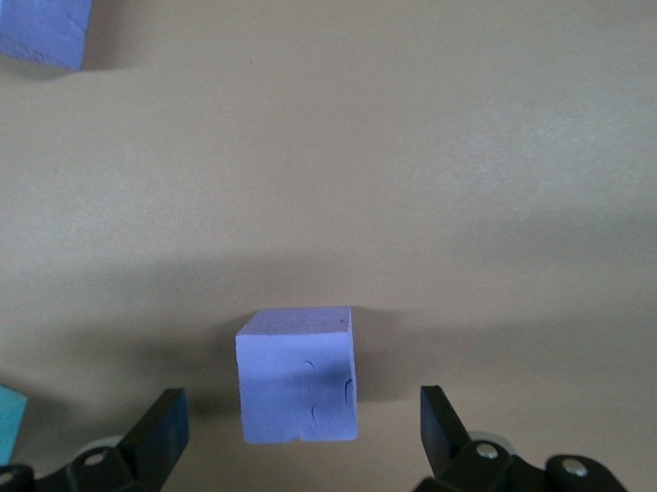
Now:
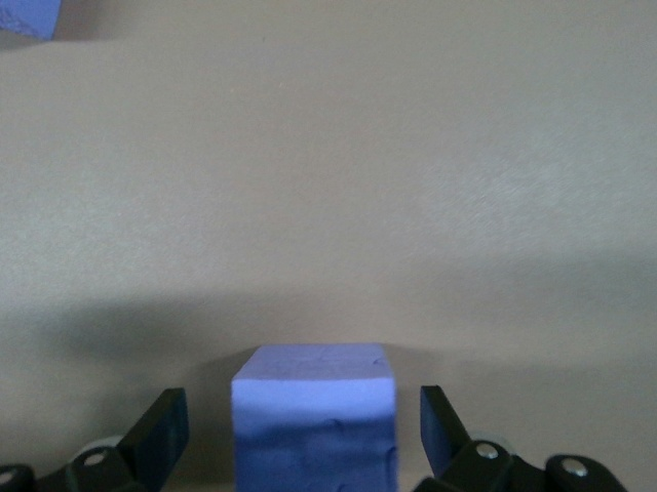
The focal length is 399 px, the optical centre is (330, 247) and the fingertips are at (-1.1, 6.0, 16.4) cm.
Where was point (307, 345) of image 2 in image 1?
[294, 309]
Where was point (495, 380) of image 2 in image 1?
[442, 334]
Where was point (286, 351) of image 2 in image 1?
[278, 313]
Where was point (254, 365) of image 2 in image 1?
[252, 324]
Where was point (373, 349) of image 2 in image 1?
[343, 310]
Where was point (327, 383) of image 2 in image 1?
[302, 336]
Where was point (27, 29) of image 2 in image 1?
[61, 64]
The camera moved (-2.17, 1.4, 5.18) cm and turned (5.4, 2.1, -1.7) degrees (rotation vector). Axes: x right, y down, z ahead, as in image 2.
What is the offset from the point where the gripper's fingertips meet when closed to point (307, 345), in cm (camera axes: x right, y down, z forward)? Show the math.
In image 1: (294, 309)
Lens distortion: small
With the camera's turn undone = (294, 309) rotated by (-5.4, -2.1, 1.7) degrees = (276, 347)
Disparity in x = 276 − 307 = -31 px
Pixels from centre = 276 − 330 = -54 px
Depth = (focal length × move right − pixels from centre × move ahead) ÷ disparity = (399 × (-2.17) − (-54) × 5.18) ÷ (-31) = (-865.83 − (-279.72)) ÷ (-31) = -586.11 ÷ (-31) = 18.9 cm
Right of the camera = (x − centre x) × depth ÷ focal length = (307 − 330) × 18.9 ÷ 399 = -1.1 cm
Down from the camera = (y − centre y) × depth ÷ focal length = (345 − 247) × 18.9 ÷ 399 = 4.6 cm
Offset = (right, down, depth) − fingertips = (-1.1, 4.6, 18.9) − (-1.1, 6.0, 16.4) = (0.0, -1.4, 2.5) cm
Between the fingers? no
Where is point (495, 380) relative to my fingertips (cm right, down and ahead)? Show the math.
In image 1: (442, 334)
Lens distortion: small
With the camera's turn undone = (442, 334) rotated by (-5.4, -2.1, 1.7) degrees = (426, 376)
Disparity in x = 426 − 495 = -69 px
Pixels from centre = 426 − 330 = 96 px
Depth = (focal length × move right − pixels from centre × move ahead) ÷ disparity = (399 × (-2.17) − 96 × 5.18) ÷ (-69) = (-865.83 − 497.28) ÷ (-69) = -1363.11 ÷ (-69) = 19.8 cm
Right of the camera = (x − centre x) × depth ÷ focal length = (495 − 330) × 19.8 ÷ 399 = 8.2 cm
Down from the camera = (y − centre y) × depth ÷ focal length = (380 − 247) × 19.8 ÷ 399 = 6.6 cm
Offset = (right, down, depth) − fingertips = (8.2, 6.6, 19.8) − (-1.1, 6.0, 16.4) = (9.3, 0.6, 3.4) cm
Between the fingers? no
